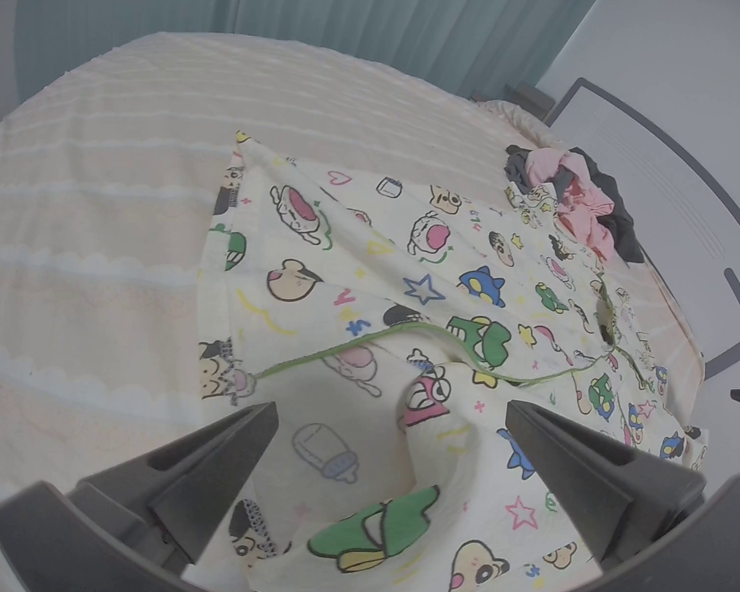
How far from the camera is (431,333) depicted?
0.155 metres

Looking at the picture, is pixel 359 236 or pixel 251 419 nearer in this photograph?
pixel 251 419

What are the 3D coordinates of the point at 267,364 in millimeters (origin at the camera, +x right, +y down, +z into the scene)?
(-55, 37, 129)

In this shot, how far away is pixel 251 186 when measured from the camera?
7.59 inches

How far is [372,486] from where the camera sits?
0.111 m

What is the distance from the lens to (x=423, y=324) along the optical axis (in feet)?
0.439

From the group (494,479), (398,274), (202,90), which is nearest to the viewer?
(494,479)

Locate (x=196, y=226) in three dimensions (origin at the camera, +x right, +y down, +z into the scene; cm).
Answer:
(-12.4, -4.8, 15.7)

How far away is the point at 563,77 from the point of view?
888mm

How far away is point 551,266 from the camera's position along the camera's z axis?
29.0cm

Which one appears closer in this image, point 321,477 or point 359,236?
point 321,477

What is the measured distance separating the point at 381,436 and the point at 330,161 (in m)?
0.257

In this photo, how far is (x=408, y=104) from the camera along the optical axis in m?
0.497

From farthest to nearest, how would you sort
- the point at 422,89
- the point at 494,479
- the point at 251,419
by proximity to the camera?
the point at 422,89, the point at 494,479, the point at 251,419

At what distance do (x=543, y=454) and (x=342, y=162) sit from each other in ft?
0.955

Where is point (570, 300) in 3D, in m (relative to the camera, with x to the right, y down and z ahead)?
(0.261, 0.008, 0.269)

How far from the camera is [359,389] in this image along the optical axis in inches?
5.36

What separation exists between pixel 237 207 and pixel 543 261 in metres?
0.353

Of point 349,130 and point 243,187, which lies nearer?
point 243,187

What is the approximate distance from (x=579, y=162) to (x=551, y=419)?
65.0 centimetres

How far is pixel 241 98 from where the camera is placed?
0.280 m

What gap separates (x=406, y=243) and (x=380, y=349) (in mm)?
105

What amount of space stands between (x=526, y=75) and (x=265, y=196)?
1.920 metres
